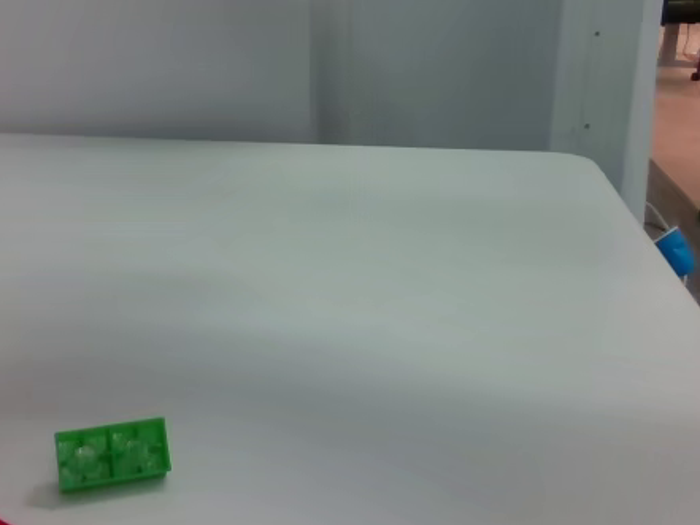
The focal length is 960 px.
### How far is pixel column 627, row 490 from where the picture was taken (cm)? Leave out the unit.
28.8

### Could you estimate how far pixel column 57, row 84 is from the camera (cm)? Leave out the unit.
70.9

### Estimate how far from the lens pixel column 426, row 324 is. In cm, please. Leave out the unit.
39.6

